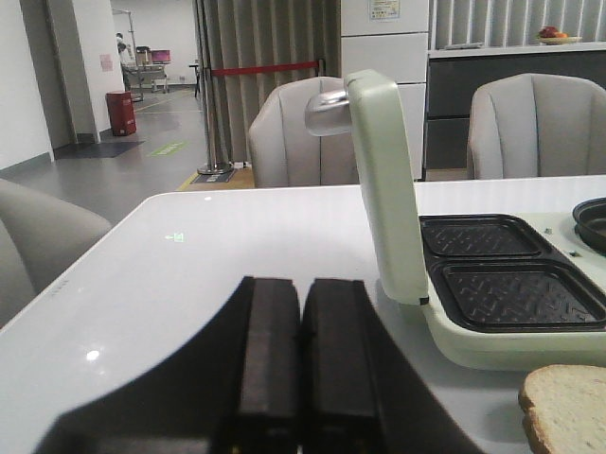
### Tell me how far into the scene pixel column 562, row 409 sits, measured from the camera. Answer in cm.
30

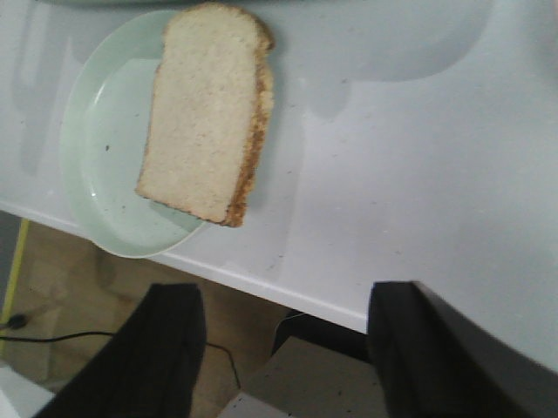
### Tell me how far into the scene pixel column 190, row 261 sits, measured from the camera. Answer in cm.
31

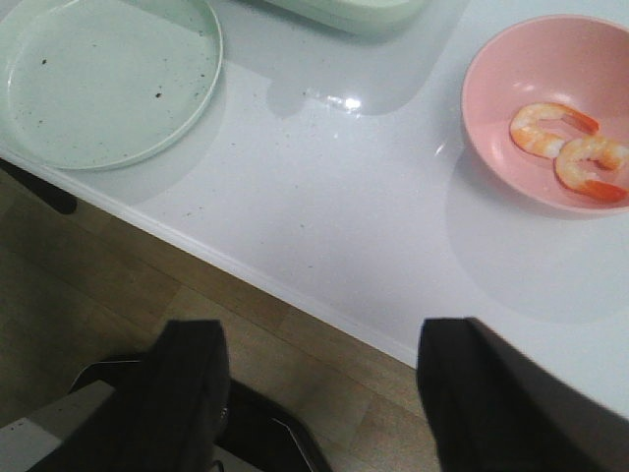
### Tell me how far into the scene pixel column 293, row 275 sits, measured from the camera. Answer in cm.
32

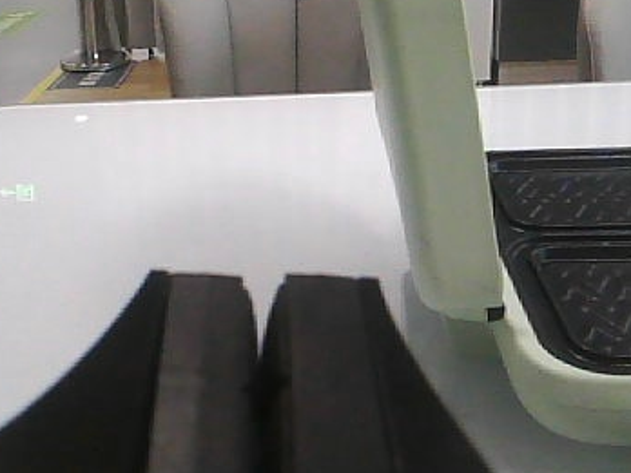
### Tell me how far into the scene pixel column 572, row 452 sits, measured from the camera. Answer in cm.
41

